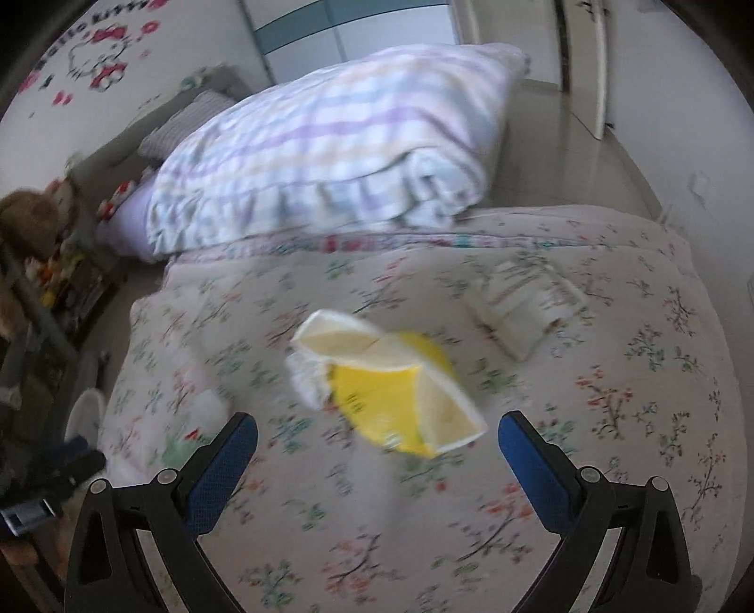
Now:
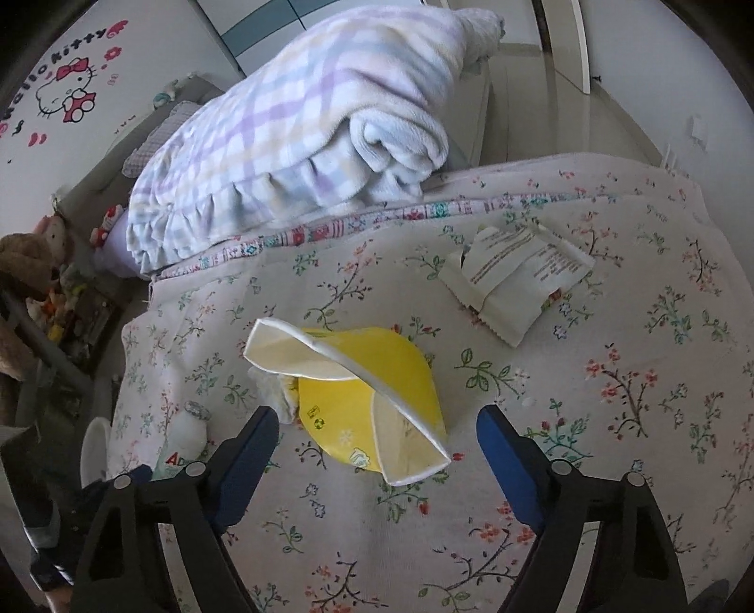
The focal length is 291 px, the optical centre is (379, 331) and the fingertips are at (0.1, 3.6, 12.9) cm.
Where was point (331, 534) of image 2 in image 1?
[354, 511]
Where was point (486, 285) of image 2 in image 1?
[502, 309]
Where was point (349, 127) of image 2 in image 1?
[406, 159]
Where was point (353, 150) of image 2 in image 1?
[404, 178]
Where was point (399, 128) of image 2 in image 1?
[451, 169]
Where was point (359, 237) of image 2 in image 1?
[392, 254]
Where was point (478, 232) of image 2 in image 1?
[497, 264]
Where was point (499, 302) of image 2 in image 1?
[511, 323]
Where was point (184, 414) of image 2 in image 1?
[201, 394]
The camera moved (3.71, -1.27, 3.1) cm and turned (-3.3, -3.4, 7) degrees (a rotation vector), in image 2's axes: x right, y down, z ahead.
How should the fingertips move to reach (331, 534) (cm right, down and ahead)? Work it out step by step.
In image 1: (354, 511)
Lens distortion: too large to triangulate
Estimated depth ~ 14.4 cm
Right of the camera ~ -2.9 cm
Down from the camera ~ 12.3 cm
From the fingertips = (right, down, depth) - fingertips = (-2.9, 12.3, 14.4) - (0.1, 3.6, 12.9) = (-3.0, 8.7, 1.5) cm
Between the fingers? no
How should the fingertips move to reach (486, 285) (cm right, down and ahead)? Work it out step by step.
In image 1: (502, 309)
Lens distortion: too large to triangulate
Estimated depth ~ 17.0 cm
Right of the camera ~ 6.6 cm
Down from the camera ~ -2.9 cm
From the fingertips = (right, down, depth) - fingertips = (6.6, -2.9, 17.0) - (0.1, 3.6, 12.9) = (6.5, -6.5, 4.1) cm
Between the fingers? no
